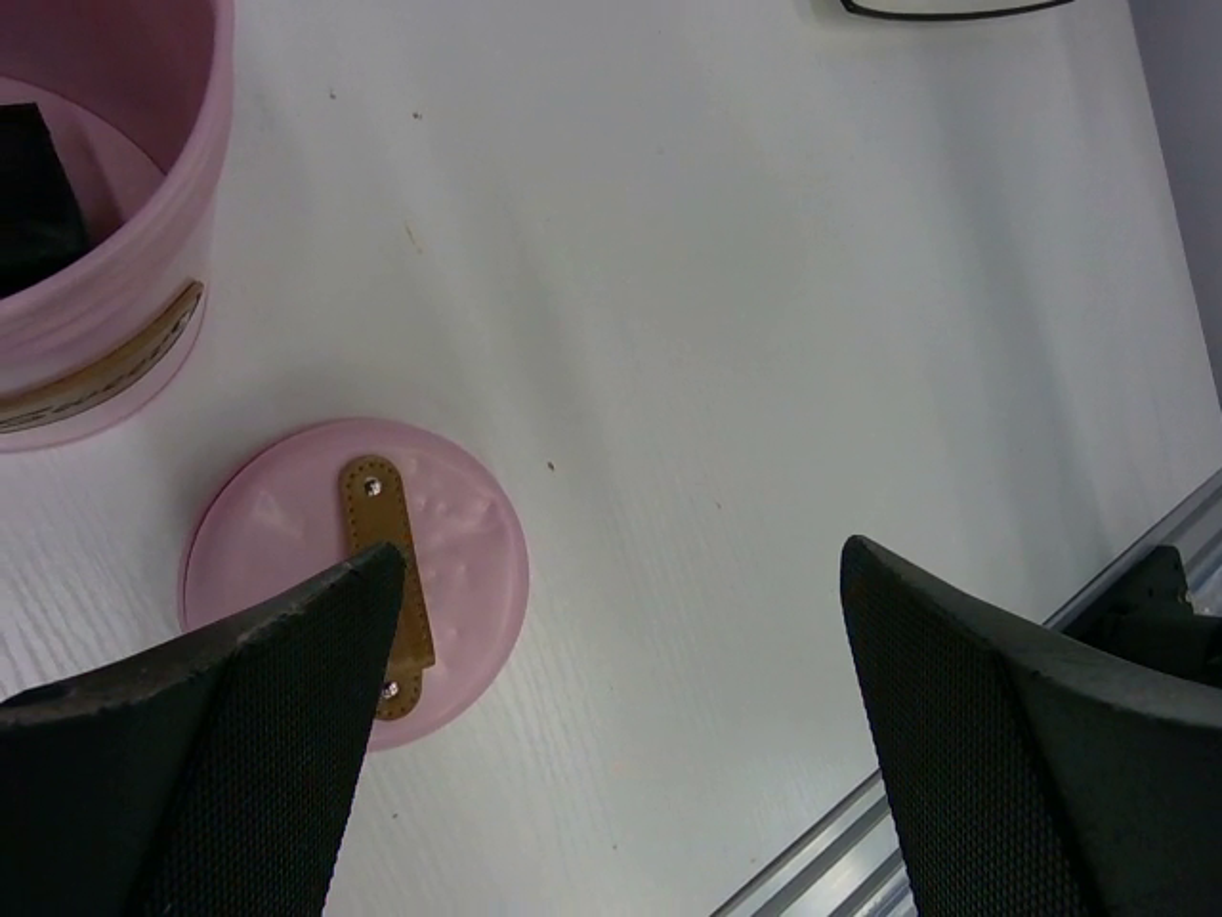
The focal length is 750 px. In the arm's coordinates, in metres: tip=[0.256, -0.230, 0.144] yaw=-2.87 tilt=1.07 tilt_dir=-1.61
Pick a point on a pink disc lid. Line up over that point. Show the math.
Pink disc lid: at (270, 533)
Where the gripper would land: (449, 550)
Gap right in the image: about -0.054 m
Gap up in the image: about 0.005 m
Image right, in the arm's axes = (cos(yaw), sin(yaw)) = (cos(-2.87), sin(-2.87)) = (-0.963, -0.268)
Image up, in the arm's axes = (-sin(yaw), cos(yaw)) = (0.268, -0.963)
Move = gap right * image right + gap up * image up = -0.054 * (-0.963, -0.268) + 0.005 * (0.268, -0.963) = (0.053, 0.010) m
New position = tip + move = (0.256, -0.230) + (0.053, 0.010) = (0.309, -0.220) m
Distance to move = sqrt(0.053^2 + 0.010^2) = 0.054 m
Lined up to begin with (within 0.02 m)? 0.054 >= 0.02, so no
